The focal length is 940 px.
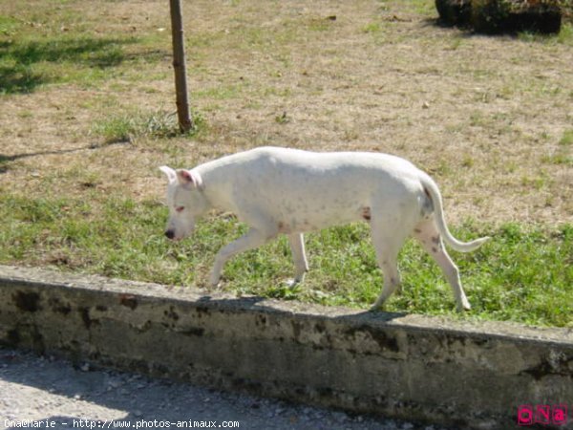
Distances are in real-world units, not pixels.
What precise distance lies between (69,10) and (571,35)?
9655mm

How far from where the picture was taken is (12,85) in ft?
41.0

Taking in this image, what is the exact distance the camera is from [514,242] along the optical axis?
22.3 ft

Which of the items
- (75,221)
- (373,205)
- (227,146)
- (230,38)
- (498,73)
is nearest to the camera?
(373,205)

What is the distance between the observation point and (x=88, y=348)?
5898mm

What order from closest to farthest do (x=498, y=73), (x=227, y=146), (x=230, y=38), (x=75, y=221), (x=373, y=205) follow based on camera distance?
(x=373, y=205) → (x=75, y=221) → (x=227, y=146) → (x=498, y=73) → (x=230, y=38)

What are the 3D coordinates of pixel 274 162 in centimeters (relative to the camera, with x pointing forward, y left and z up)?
(561, 7, 31)

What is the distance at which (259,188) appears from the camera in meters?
5.62

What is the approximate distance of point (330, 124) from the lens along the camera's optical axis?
10219 millimetres

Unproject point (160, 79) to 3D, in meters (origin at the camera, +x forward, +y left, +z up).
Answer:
(12.74, 1.70, 1.83)

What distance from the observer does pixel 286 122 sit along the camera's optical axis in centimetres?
1030

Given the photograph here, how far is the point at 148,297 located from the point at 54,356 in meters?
0.88

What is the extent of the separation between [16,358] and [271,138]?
4356mm

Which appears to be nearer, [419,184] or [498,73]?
[419,184]

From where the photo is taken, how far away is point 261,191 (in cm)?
562

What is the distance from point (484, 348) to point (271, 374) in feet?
4.14

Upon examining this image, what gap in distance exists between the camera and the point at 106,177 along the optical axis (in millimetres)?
8750

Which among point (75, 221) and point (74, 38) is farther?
point (74, 38)

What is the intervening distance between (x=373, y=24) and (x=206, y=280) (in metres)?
10.5

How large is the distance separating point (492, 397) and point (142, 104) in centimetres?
742

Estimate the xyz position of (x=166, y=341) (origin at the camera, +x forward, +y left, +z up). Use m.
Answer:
(5.64, 0.72, -0.76)

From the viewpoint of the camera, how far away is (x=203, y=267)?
21.9 ft

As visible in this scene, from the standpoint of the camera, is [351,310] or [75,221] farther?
[75,221]
